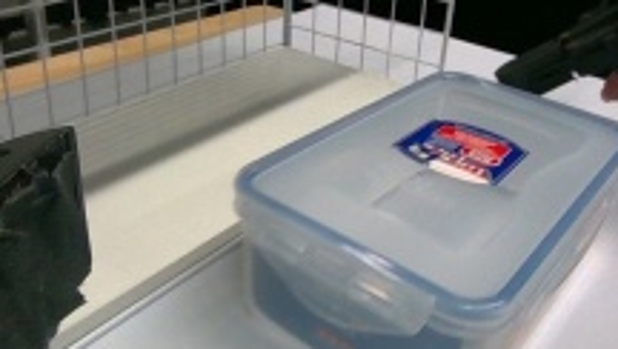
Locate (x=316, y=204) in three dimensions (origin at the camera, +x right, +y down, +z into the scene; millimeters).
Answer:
(3, 12, 247)

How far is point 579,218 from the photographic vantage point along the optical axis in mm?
249

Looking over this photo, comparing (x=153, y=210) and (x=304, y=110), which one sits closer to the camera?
(x=153, y=210)

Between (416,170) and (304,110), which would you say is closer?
(416,170)

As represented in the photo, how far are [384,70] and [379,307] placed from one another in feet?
1.192

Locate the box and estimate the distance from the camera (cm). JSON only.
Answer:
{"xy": [436, 230], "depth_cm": 23.6}

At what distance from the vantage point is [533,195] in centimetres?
26.0

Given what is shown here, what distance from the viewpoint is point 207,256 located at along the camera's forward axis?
0.317 meters

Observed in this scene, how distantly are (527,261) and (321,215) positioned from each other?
7.7cm

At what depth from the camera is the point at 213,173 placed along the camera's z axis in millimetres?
370

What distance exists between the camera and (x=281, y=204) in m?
0.245

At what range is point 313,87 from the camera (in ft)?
1.588

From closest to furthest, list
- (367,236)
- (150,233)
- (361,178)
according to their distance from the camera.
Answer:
(367,236)
(361,178)
(150,233)

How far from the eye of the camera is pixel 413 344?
0.223m

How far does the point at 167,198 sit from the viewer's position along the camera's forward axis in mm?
343

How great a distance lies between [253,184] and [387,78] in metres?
0.282

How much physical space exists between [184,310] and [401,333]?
0.361 feet

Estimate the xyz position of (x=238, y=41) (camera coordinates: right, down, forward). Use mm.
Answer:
(-67, -128, 593)
